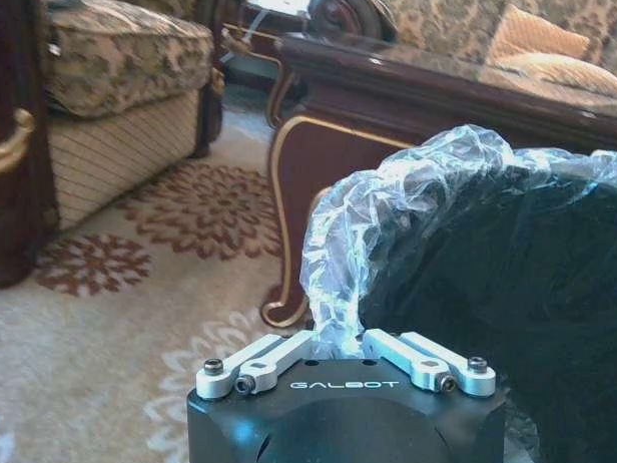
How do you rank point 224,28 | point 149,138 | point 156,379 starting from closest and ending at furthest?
point 156,379, point 149,138, point 224,28

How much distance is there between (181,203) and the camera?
3.627 feet

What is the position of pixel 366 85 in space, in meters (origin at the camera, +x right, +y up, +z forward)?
(0.076, 0.192, 0.519)

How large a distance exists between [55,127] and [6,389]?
1.456ft

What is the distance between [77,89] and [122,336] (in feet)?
1.447

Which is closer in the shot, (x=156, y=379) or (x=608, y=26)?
(x=156, y=379)

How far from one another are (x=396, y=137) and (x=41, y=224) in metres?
0.656

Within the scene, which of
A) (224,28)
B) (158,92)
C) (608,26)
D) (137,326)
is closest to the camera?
(137,326)

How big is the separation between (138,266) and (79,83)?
14.47 inches

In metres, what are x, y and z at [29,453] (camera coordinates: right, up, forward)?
(-0.347, -0.276, 0.487)

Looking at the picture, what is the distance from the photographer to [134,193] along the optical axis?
109.5 cm

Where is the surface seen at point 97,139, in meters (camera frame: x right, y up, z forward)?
(-0.444, 0.193, 0.831)

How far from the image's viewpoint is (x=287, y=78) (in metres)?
1.805

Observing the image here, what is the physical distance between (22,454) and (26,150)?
0.450 meters

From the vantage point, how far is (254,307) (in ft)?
2.648

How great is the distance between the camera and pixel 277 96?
1868mm

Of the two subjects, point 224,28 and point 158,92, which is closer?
point 158,92

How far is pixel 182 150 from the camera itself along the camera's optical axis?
4.109 feet

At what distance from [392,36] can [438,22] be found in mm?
541

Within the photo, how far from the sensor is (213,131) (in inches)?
54.72

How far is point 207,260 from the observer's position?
91.2cm

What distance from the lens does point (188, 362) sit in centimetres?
65.5

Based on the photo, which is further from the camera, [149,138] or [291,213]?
[149,138]
